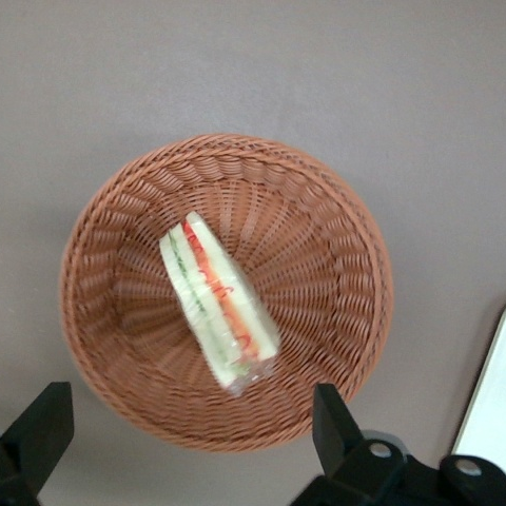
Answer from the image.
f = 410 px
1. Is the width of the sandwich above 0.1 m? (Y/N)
N
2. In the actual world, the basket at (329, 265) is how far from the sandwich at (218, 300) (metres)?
0.134 m
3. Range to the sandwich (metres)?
0.314 m
